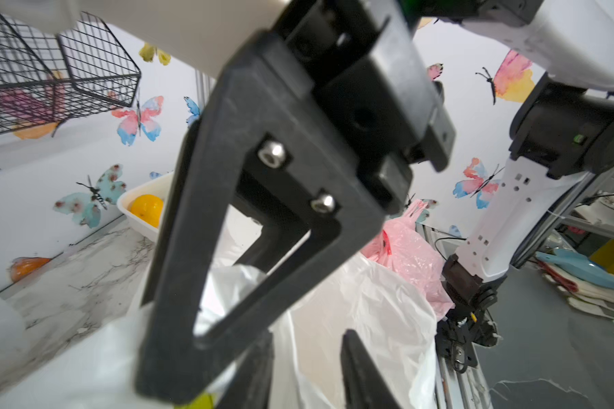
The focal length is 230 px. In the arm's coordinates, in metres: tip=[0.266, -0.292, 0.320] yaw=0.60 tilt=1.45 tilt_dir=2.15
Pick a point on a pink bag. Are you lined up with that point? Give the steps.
Pink bag: at (399, 249)
Spot straight below the gripper: (303, 338)
Gap right in the picture ~ 0.195 m
Gap up in the picture ~ 0.247 m
Picture right, in the arm's axes = (cos(yaw), sin(yaw)) = (cos(0.60), sin(0.60)) = (0.825, 0.565)
Picture up, in the arm's axes = (-sin(yaw), cos(yaw)) = (-0.565, 0.825)
Move = gap right * picture right + gap up * picture up = 0.195 * (0.825, 0.565) + 0.247 * (-0.565, 0.825) = (0.021, 0.314) m
New position = tip + move = (0.266, -0.292) + (0.021, 0.314) = (0.287, 0.022) m
Length of the move = sqrt(0.021**2 + 0.314**2) = 0.315 m
Lined up (within 0.02 m)? 0.315 >= 0.02, so no
